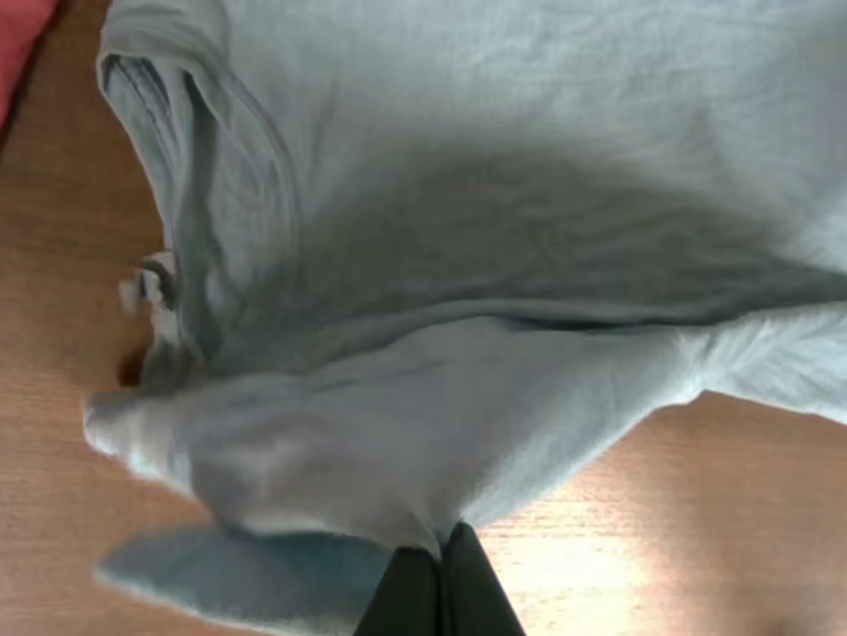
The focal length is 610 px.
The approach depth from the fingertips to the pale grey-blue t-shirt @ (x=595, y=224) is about 27.6 centimeters.
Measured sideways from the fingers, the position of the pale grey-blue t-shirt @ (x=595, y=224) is 8.7 centimeters to the right.
